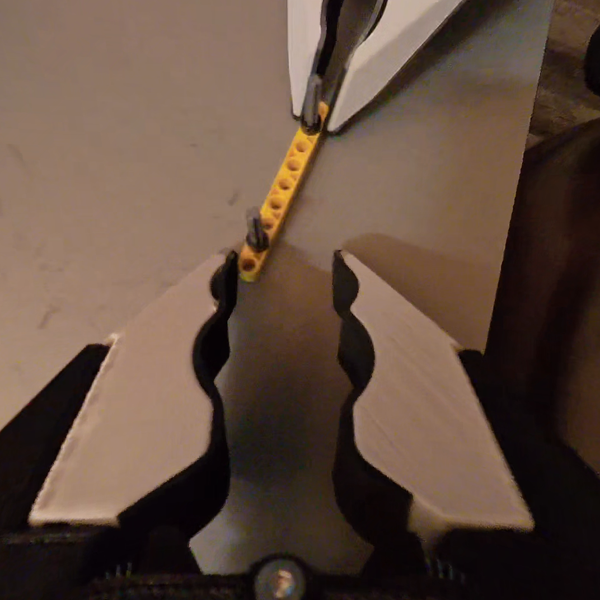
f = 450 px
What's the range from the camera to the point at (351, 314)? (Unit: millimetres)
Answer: 105
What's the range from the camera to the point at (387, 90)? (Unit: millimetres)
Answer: 182
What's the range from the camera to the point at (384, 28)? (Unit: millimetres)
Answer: 142
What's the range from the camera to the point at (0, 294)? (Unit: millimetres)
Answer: 142
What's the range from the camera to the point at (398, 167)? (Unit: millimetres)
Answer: 174
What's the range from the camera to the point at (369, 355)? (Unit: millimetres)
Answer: 94
